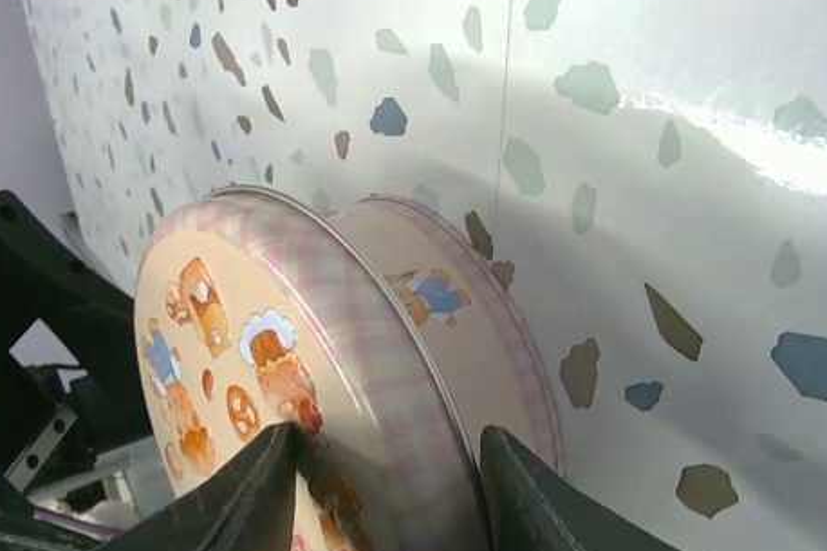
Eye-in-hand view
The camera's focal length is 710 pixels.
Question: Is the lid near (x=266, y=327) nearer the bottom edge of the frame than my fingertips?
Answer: No.

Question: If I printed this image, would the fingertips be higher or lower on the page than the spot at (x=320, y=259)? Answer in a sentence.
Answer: The fingertips are lower in the image.

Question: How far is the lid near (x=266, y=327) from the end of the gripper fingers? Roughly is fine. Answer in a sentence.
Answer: The gap is 4 cm.

